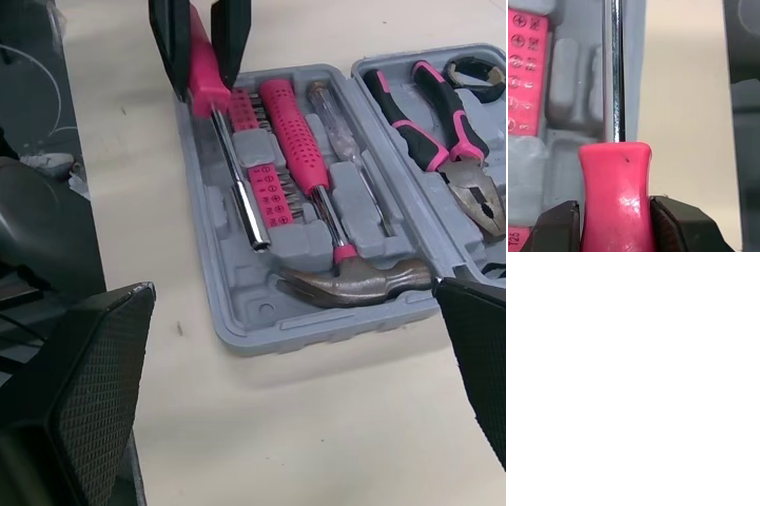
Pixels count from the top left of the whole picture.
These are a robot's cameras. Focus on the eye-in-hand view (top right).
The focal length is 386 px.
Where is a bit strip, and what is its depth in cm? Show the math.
Position in the image: (513, 81)
Endpoints: (515, 135), (529, 13)
Apparent size = √((529 − 515)² + (135 − 13)²) = 123 px
True size ≈ 4.5 cm
Distance from the camera = focal length × true size / apparent size = 386 × 4.5 / 123 = 14.1 cm
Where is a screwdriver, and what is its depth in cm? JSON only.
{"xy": [613, 180], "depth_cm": 8.7}
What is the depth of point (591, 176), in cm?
8.8
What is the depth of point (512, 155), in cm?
13.1
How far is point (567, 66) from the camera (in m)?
0.141
